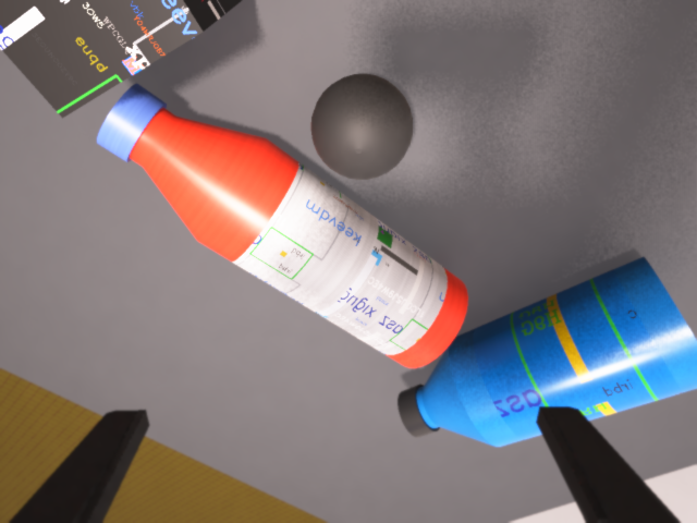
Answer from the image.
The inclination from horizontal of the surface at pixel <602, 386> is 19°.
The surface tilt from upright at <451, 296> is 20°.
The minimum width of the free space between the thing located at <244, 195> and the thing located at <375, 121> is 0.010 m.
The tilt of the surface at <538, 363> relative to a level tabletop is 55°.
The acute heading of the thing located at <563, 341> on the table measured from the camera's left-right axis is 39°.
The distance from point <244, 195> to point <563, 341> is 0.166 m.
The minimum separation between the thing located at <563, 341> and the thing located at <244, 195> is 0.026 m.
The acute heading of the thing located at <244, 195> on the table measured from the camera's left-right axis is 38°.
